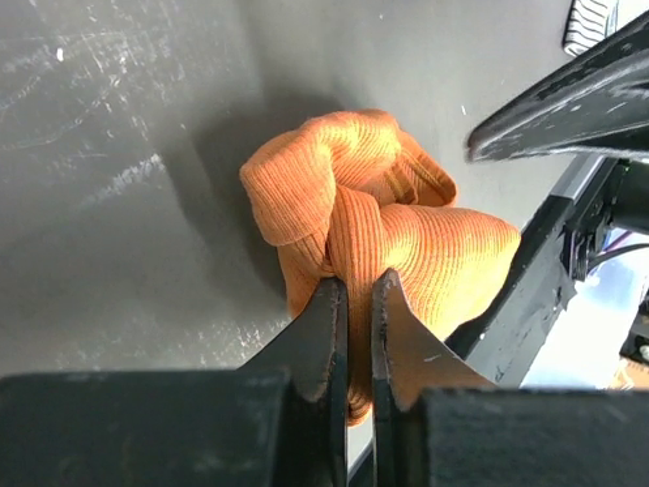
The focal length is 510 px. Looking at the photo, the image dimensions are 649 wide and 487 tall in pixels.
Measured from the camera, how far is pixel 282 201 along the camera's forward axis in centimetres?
11.9

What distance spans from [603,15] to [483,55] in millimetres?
141

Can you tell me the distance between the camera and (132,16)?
0.104 m

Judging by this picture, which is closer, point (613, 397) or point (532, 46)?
point (613, 397)

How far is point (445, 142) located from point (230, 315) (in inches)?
4.76

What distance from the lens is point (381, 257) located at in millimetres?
130

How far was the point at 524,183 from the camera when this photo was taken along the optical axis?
0.303 m

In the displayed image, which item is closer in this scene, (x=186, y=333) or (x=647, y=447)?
(x=647, y=447)

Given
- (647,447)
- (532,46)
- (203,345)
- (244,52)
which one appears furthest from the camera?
(532,46)

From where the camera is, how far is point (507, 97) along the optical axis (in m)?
0.248

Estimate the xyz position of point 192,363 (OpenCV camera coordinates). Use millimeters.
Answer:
(-37, 34, 148)

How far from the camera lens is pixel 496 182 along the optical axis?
0.271 metres

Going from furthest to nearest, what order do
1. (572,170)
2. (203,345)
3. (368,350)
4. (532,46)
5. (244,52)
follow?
(572,170)
(532,46)
(203,345)
(244,52)
(368,350)

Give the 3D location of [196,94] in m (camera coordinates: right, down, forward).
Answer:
(-0.030, -0.035, 0.121)

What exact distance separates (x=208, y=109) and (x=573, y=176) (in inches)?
13.12

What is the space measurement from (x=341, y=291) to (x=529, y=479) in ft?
0.307

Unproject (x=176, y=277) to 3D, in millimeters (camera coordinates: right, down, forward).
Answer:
(-38, 9, 134)

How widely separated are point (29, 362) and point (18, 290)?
1.7 cm

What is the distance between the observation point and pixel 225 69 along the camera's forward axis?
0.125m

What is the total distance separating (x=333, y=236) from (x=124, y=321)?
5.4 cm

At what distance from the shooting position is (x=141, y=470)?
3.2cm

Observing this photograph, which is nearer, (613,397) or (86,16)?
(613,397)

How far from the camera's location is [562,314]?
1.482ft
